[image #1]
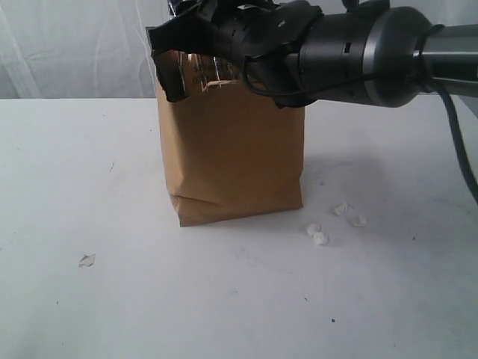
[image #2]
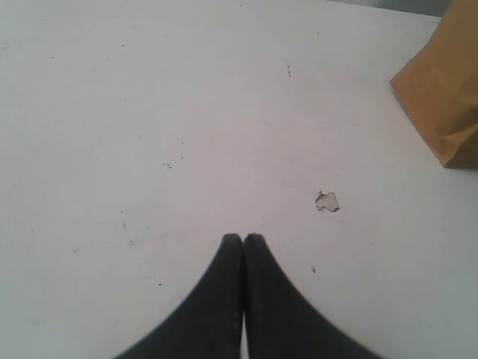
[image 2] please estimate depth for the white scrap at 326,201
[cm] 31.5 centimeters
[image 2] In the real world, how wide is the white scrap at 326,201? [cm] 1.9 centimeters
